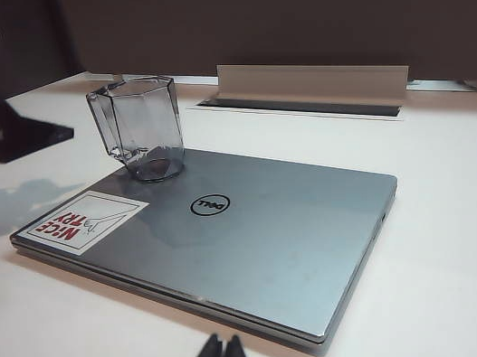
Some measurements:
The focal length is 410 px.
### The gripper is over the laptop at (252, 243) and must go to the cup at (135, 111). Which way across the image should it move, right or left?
left

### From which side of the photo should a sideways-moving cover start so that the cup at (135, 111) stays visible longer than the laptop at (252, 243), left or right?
right

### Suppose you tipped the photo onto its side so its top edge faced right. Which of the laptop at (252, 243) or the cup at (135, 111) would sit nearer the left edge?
the laptop

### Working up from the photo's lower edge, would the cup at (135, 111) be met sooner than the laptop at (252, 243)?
no

